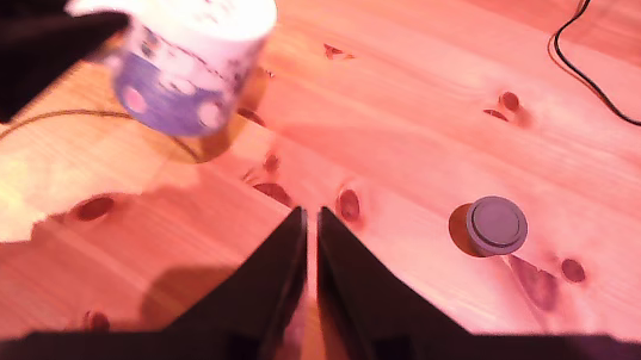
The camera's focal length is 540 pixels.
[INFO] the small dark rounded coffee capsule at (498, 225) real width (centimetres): 3.5
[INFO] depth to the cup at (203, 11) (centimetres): 28.4
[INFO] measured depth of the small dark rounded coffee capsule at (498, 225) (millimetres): 335
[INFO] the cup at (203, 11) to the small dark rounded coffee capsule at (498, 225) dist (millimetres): 218
